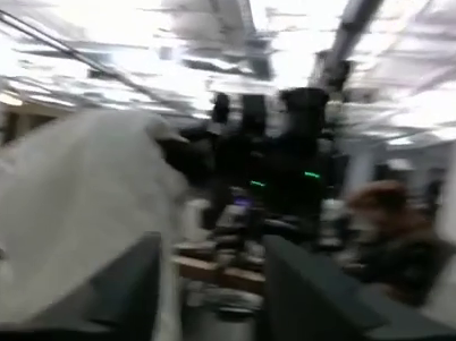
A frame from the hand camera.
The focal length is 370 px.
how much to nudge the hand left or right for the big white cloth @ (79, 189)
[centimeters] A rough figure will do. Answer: 11 to the left
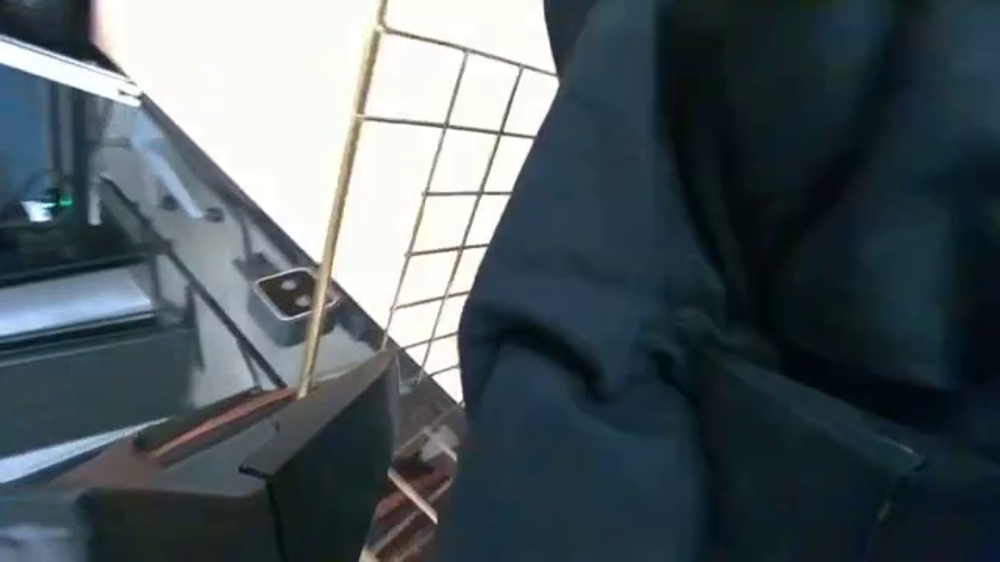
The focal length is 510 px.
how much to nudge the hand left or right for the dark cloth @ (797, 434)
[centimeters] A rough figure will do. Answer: 3 to the right
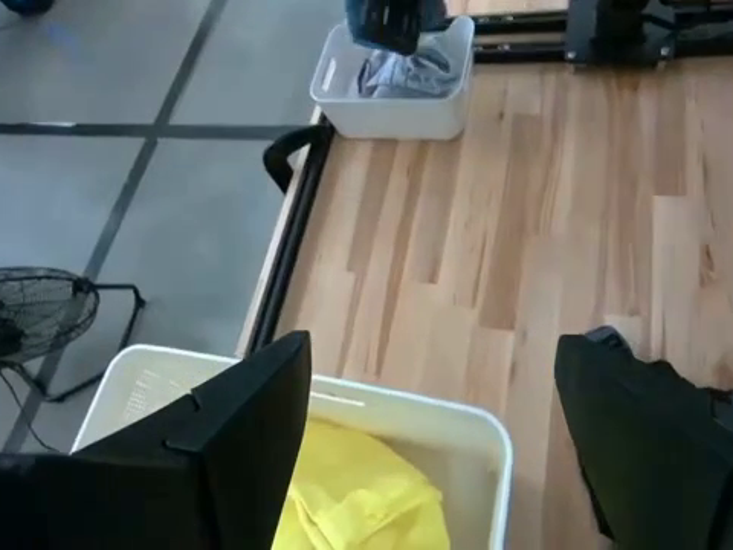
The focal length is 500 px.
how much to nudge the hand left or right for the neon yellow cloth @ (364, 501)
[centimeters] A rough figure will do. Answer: 3 to the left
